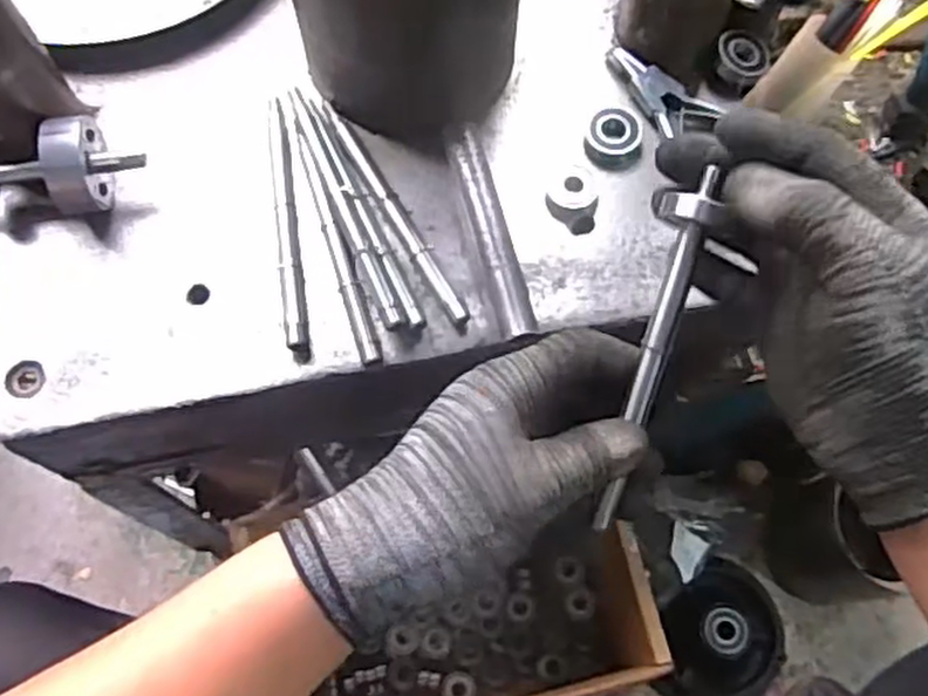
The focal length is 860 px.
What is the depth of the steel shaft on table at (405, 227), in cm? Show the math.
Opposite edges: (326, 103), (464, 323)
True size: about 15.2 cm
Size in pixels = sqrt((464 - 326)^2 + (323 - 103)^2) = 260 px
Depth = focal length * true size / size in pixels = 860 * 15.2 / 260 = 50.3 cm
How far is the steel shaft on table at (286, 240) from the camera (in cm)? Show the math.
Opposite edges: (273, 98), (299, 350)
True size: about 14.7 cm
Size in pixels = sqrt((299 - 273)^2 + (350 - 98)^2) = 253 px
Depth = focal length * true size / size in pixels = 860 * 14.7 / 253 = 50.0 cm
